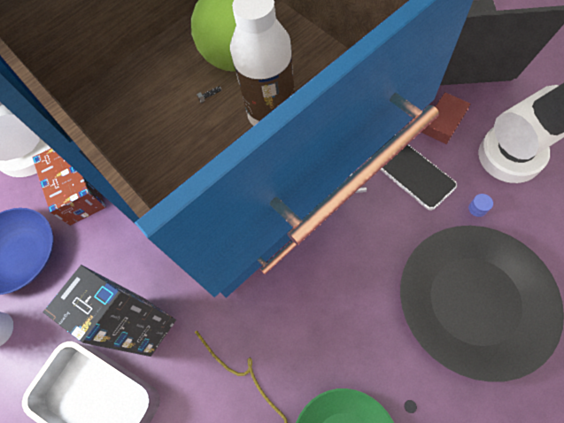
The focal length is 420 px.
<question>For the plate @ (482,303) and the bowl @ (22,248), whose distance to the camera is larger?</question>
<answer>The bowl is the more distant one.</answer>
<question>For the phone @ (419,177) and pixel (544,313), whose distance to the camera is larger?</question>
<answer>The phone @ (419,177) is the more distant one.</answer>
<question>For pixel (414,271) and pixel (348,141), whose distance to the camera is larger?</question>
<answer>Pixel (414,271) is the more distant one.</answer>
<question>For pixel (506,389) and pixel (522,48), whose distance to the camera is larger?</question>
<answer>Pixel (522,48) is the more distant one.</answer>
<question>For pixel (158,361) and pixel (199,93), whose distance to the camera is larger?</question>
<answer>Pixel (158,361) is the more distant one.</answer>
